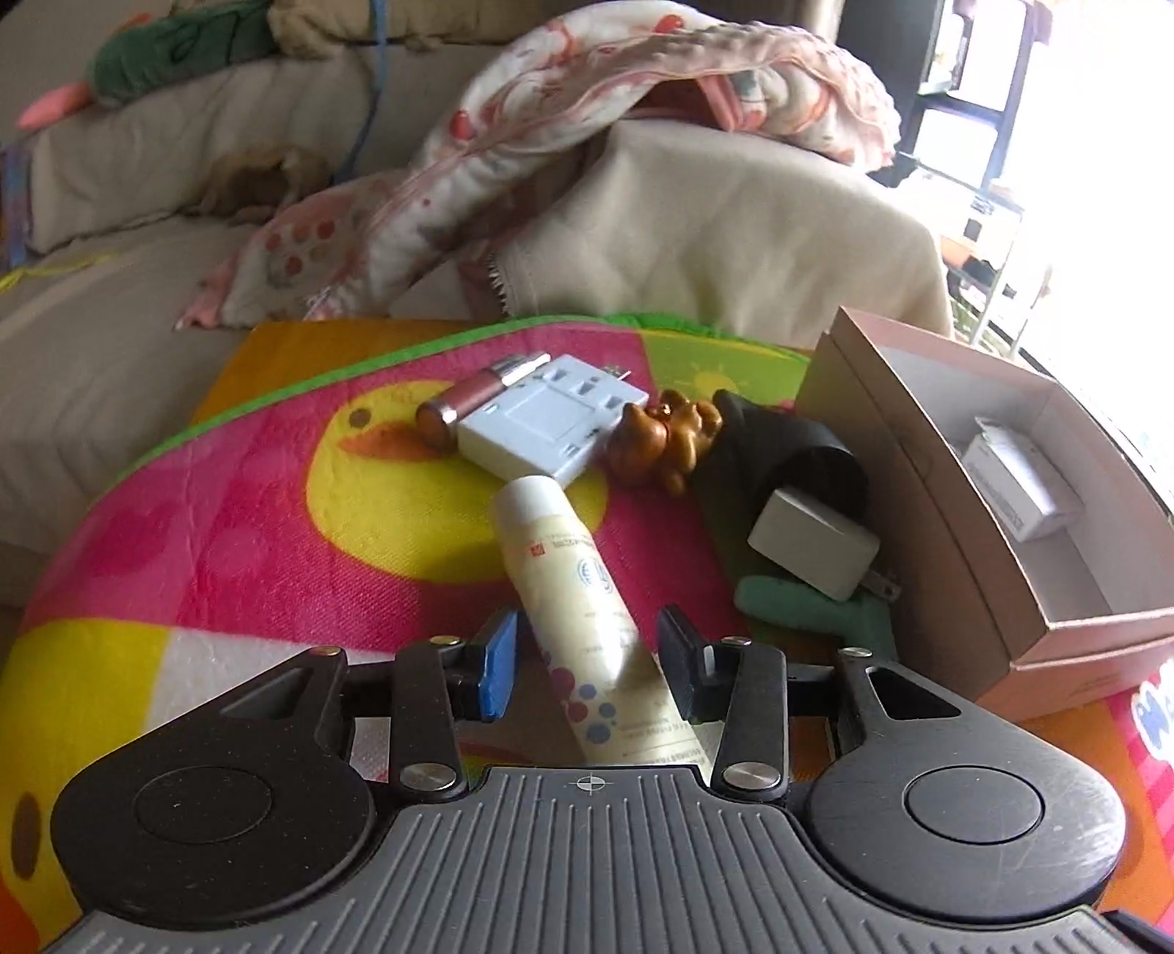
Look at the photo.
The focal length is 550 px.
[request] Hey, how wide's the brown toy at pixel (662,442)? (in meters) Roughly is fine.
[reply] Approximately 0.03 m
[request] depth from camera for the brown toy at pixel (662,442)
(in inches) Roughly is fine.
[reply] Approximately 8 in
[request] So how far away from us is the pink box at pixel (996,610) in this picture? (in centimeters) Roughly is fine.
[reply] Approximately 13 cm
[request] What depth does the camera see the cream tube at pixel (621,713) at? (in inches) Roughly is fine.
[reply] Approximately 5 in
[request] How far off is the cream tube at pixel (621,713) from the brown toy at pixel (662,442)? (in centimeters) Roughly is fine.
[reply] Approximately 12 cm
